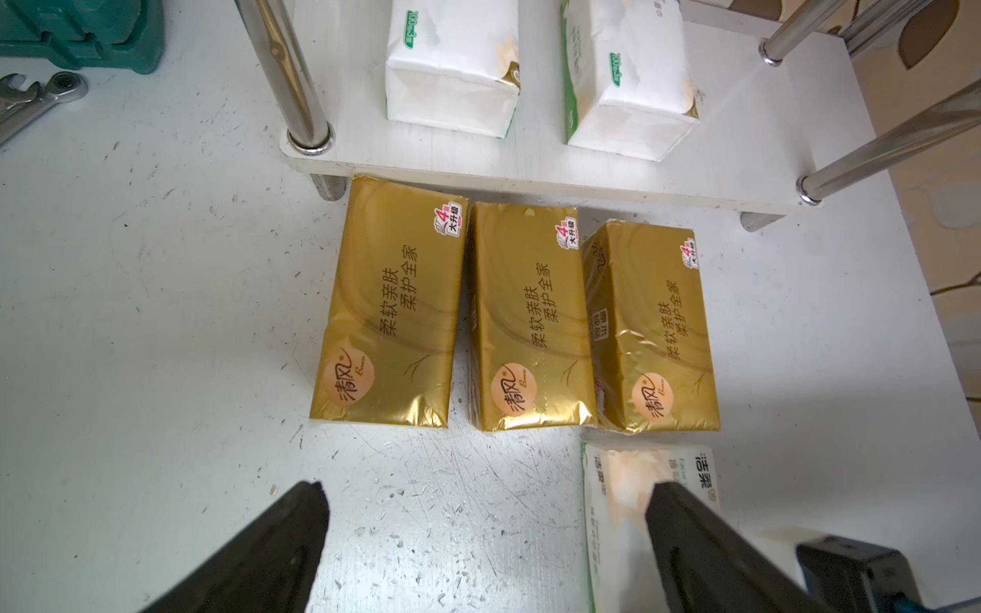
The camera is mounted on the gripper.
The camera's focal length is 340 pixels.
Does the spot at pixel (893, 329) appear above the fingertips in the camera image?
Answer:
yes
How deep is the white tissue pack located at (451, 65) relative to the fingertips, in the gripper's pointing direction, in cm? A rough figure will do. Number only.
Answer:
19
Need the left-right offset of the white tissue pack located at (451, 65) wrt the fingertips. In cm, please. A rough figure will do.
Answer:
left: 2
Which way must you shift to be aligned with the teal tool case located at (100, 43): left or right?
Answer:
left
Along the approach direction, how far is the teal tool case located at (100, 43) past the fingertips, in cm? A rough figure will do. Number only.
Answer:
26
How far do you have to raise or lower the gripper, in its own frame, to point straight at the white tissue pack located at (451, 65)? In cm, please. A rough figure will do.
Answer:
up: 12
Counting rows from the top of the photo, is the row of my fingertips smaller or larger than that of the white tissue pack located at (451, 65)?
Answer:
larger
